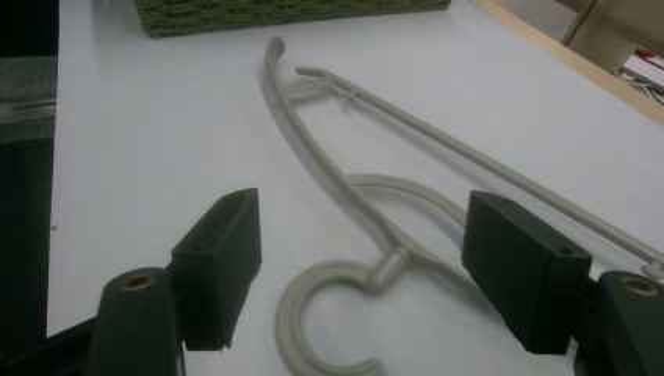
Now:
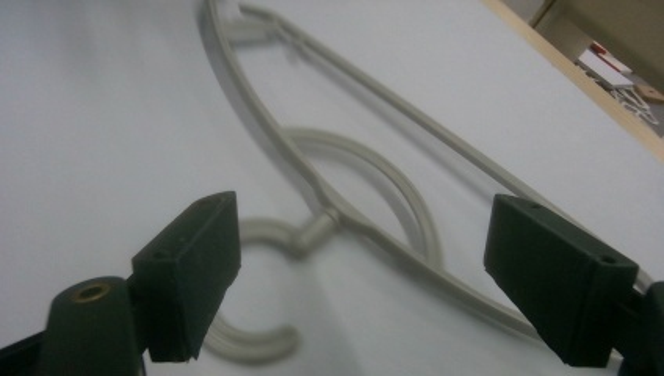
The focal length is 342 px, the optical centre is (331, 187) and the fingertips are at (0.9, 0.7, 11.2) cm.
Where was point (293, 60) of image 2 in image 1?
[347, 110]
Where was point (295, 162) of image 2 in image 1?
[360, 205]
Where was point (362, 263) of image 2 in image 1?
[434, 298]
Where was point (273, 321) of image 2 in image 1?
[358, 355]
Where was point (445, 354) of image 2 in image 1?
out of view
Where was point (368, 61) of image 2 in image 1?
[416, 105]
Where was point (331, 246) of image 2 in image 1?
[403, 283]
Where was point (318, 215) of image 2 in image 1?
[389, 254]
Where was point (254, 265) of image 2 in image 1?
[335, 303]
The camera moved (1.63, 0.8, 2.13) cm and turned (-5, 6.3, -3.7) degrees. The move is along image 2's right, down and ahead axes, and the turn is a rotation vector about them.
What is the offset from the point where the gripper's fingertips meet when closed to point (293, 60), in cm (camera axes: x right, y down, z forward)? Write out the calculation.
Match in image 1: (347, 110)
Lens distortion: small
With the camera's turn undone = (347, 110) rotated by (5, -6.3, 3.7) degrees = (315, 78)
Shift in x = 315 − 293 = 22 px
Pixels from centre = 315 − 331 = -16 px
Depth = (focal length × move right − pixels from centre × move ahead) / shift = (342 × 1.63 − (-16) × 2.13) / 22 = (557.46 − (-34.08)) / 22 = 591.54 / 22 = 26.9 cm
Right of the camera = (x − centre x) × depth / focal length = (293 − 331) × 26.9 / 342 = -3.0 cm
Down from the camera = (y − centre y) × depth / focal length = (60 − 187) × 26.9 / 342 = -10.0 cm
From the fingertips = (right, down, depth) − fingertips = (-3.0, -10.0, 26.9) − (0.9, 0.7, 11.2) = (-3.9, -10.7, 15.7) cm
Between the fingers? no
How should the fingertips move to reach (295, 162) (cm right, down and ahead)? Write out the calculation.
Match in image 1: (360, 205)
Lens distortion: small
With the camera's turn undone = (360, 205) rotated by (5, -6.3, 3.7) degrees = (322, 176)
Shift in x = 322 − 295 = 27 px
Pixels from centre = 322 − 331 = -9 px
Depth = (focal length × move right − pixels from centre × move ahead) / shift = (342 × 1.63 − (-9) × 2.13) / 27 = (557.46 − (-19.17)) / 27 = 576.63 / 27 = 21.4 cm
Right of the camera = (x − centre x) × depth / focal length = (295 − 331) × 21.4 / 342 = -2.3 cm
Down from the camera = (y − centre y) × depth / focal length = (162 − 187) × 21.4 / 342 = -1.6 cm
From the fingertips = (right, down, depth) − fingertips = (-2.3, -1.6, 21.4) − (0.9, 0.7, 11.2) = (-3.2, -2.3, 10.2) cm
Between the fingers? no
